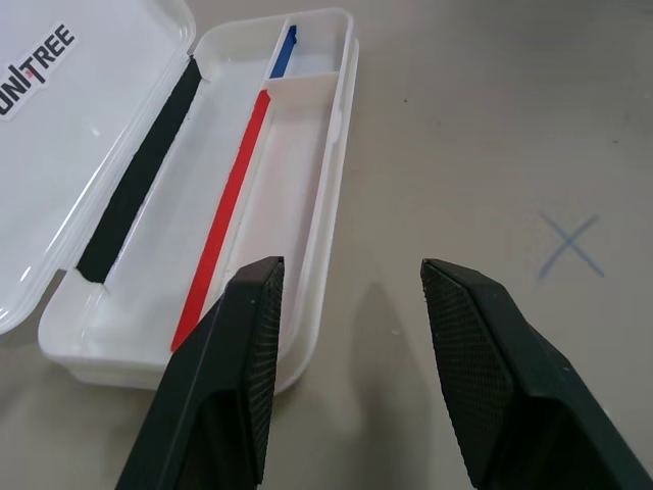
- How far off is the surface at (290, 249) from the surface at (354, 368), in cm? Use a full sentence.
- The estimated distance from the surface at (290, 249) to the surface at (354, 368) is 5 cm.
- Could you estimate how much farther the surface at (170, 147) is from the camera than the surface at (597, 217), in cm? Use a full sentence.
- Depth-wise, the surface at (170, 147) exceeds the surface at (597, 217) by 6 cm.
- Where along the depth axis is the surface at (367, 167), counting from the camera, in cm? Use a full sentence.
- The surface at (367, 167) lies at roughly 15 cm from the camera.
- How far does the camera sit from the surface at (335, 20), in cm? Use a full sentence.
- The surface at (335, 20) lies at roughly 20 cm from the camera.
- The surface at (354, 368) and the surface at (290, 249): which is further from the camera? Use a full sentence.
- Between the surface at (290, 249) and the surface at (354, 368), the one that lies farther from the camera is the surface at (290, 249).
